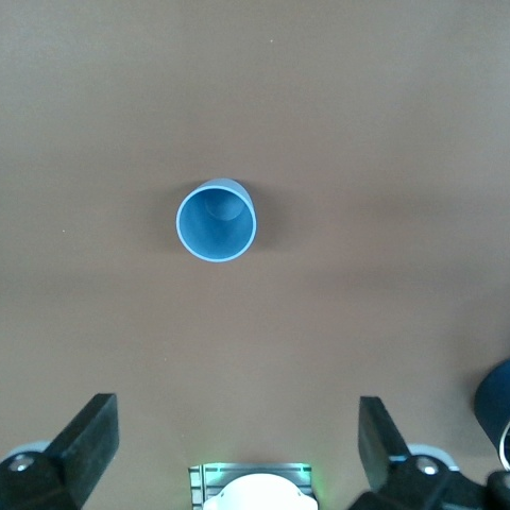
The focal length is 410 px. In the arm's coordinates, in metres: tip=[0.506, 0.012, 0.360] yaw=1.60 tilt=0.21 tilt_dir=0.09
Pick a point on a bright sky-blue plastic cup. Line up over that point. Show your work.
Bright sky-blue plastic cup: pixel (216, 217)
Where the gripper would land: (252, 229)
Error right in the picture ≈ -0.045 m
Error up in the picture ≈ -0.008 m (as if seen from straight overhead; perspective puts the point's pixel above the landing spot)
Picture right, in the arm's axes = (cos(yaw), sin(yaw)) = (cos(1.60), sin(1.60)) = (-0.029, 1.000)
Picture up, in the arm's axes = (-sin(yaw), cos(yaw)) = (-1.000, -0.029)
Move = error right × picture right + error up × picture up = -0.045 × (-0.029, 1.000) + (-0.008) × (-1.000, -0.029) = (0.009, -0.045) m
Goal = tip + move = (0.506, 0.012) + (0.009, -0.045) = (0.515, -0.033) m
Length of the move = √(0.009² + (-0.045)²) = 0.046 m
Lined up to begin with (within 0.02 m)? 0.046 ≥ 0.02, so no
